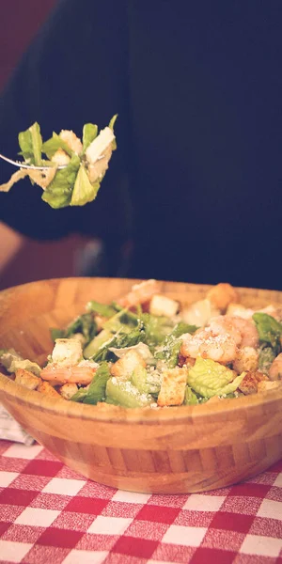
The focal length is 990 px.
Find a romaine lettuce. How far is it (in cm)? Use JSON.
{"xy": [212, 378], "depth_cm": 80.7}
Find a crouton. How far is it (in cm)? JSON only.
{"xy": [173, 387], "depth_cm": 78.5}
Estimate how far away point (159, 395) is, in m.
0.79
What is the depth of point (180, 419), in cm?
72.4
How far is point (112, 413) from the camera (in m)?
0.73
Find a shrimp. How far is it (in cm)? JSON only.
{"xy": [209, 346], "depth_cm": 83.6}
